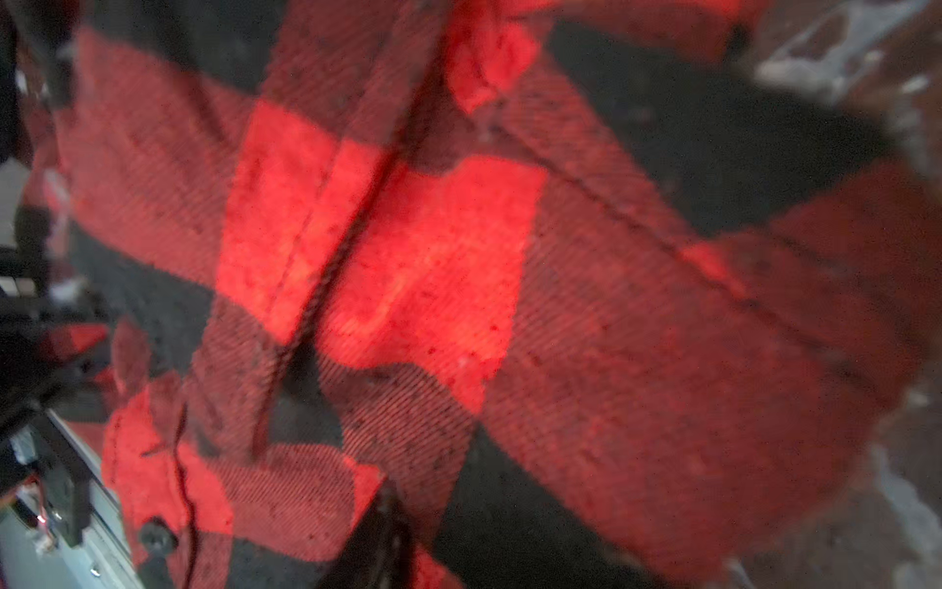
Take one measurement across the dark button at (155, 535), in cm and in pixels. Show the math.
Physical span ≈ 1.2 cm
Endpoints: (145, 523), (169, 554)
Span in the image = √((169 − 145)² + (554 − 523)²) = 39 px
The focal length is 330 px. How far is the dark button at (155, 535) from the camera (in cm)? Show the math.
Depth = focal length × physical span ÷ span in the image = 330 × 1.2 ÷ 39 = 10.2 cm
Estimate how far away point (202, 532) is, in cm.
9.8
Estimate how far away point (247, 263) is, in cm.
6.1
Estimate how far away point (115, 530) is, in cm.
24.6
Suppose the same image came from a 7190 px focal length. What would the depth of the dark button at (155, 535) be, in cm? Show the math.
Depth = focal length × physical span ÷ span in the image = 7190 × 1.2 ÷ 39 = 221.2 cm
